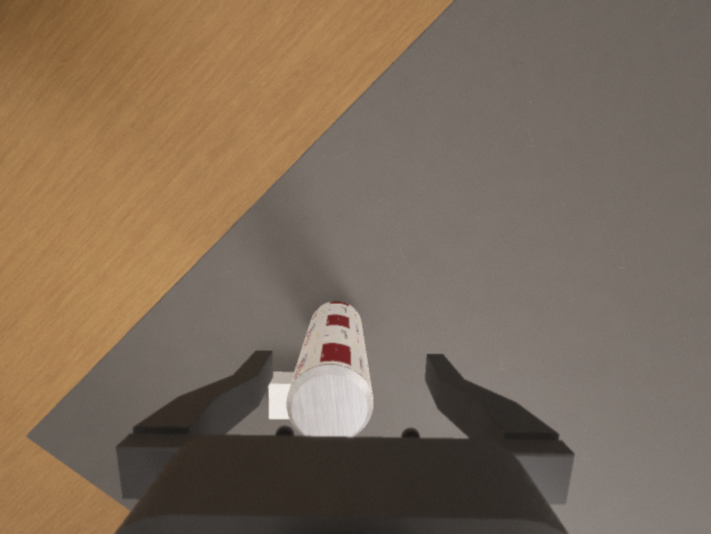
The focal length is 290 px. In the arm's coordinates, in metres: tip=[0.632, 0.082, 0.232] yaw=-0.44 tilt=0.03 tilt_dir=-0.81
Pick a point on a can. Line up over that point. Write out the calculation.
Can: at (331, 376)
Where the gripper would land: (346, 285)
Offset right in the picture: about -0.010 m
Offset up in the picture: about -0.021 m
Picture right, in the arm's axes = (cos(yaw), sin(yaw)) = (cos(-0.44), sin(-0.44)) = (0.905, -0.426)
Picture up, in the arm's axes = (-sin(yaw), cos(yaw)) = (0.426, 0.905)
Move = offset right * picture right + offset up * picture up = -0.010 * (0.905, -0.426) + (-0.021) * (0.426, 0.905) = (-0.018, -0.015) m
Goal = tip + move = (0.632, 0.082) + (-0.018, -0.015) = (0.614, 0.067) m
Distance to move = sqrt((-0.018)^2 + (-0.015)^2) = 0.023 m
Lined up before moving (within 0.02 m)? 0.023 >= 0.02, so no
